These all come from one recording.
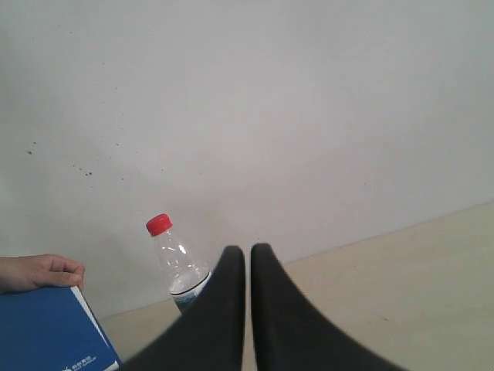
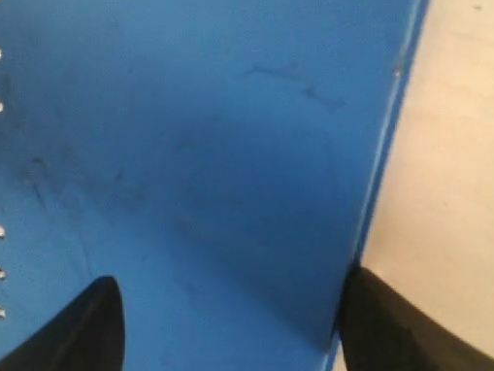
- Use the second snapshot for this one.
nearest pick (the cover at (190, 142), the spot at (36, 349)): the spot at (36, 349)
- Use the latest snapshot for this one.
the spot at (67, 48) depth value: 132 mm
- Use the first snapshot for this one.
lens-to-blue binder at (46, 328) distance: 453 mm
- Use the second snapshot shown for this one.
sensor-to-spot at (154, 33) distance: 119 mm
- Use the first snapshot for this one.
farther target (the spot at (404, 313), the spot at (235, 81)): the spot at (235, 81)
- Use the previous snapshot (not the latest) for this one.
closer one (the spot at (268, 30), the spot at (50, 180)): the spot at (268, 30)
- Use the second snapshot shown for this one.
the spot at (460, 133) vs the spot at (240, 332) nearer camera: the spot at (460, 133)
